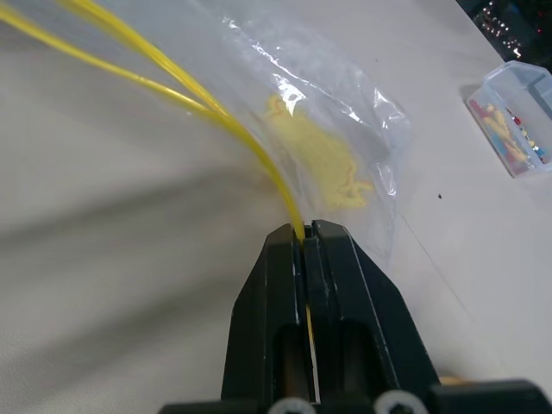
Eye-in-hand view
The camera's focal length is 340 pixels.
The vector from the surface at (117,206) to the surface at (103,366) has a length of 5.3 centimeters.
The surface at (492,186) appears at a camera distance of 27.2 centimeters.
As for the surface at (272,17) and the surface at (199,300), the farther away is the surface at (272,17).
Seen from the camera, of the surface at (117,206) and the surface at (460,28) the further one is the surface at (460,28).
